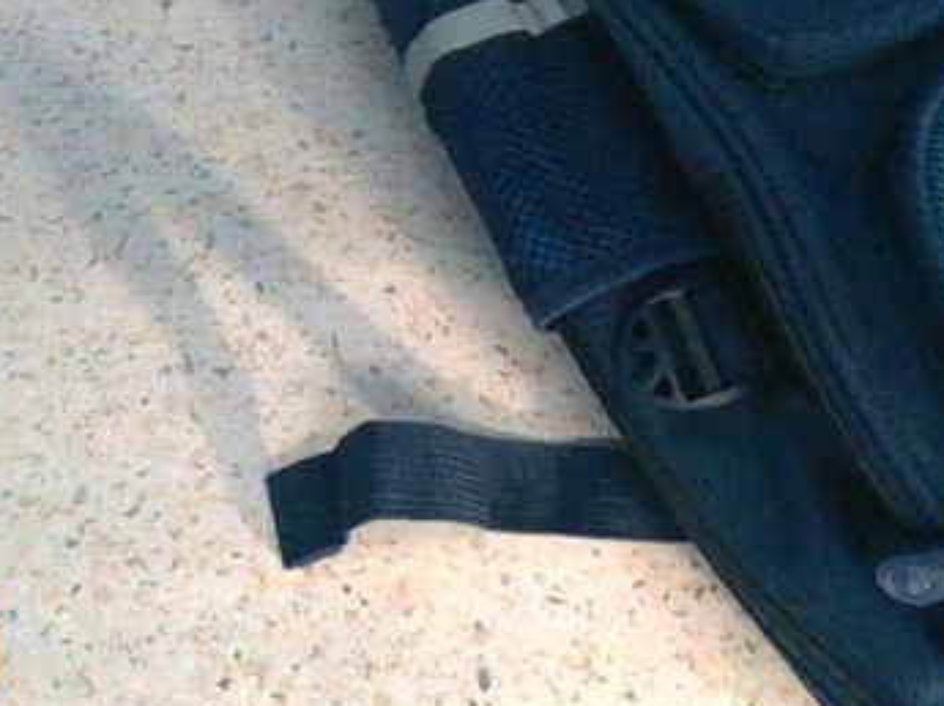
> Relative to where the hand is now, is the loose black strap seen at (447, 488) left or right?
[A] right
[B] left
B
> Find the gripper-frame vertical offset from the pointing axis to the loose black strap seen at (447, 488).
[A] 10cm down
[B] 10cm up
A
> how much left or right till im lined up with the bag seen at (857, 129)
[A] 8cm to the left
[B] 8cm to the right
B
